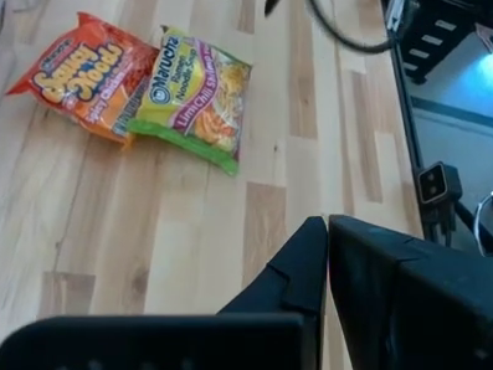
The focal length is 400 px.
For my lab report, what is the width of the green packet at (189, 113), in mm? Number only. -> 101
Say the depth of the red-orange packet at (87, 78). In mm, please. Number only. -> 384
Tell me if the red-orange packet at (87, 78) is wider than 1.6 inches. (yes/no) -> yes
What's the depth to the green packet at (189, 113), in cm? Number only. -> 40.6
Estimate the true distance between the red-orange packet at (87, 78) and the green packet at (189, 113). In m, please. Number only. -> 0.100
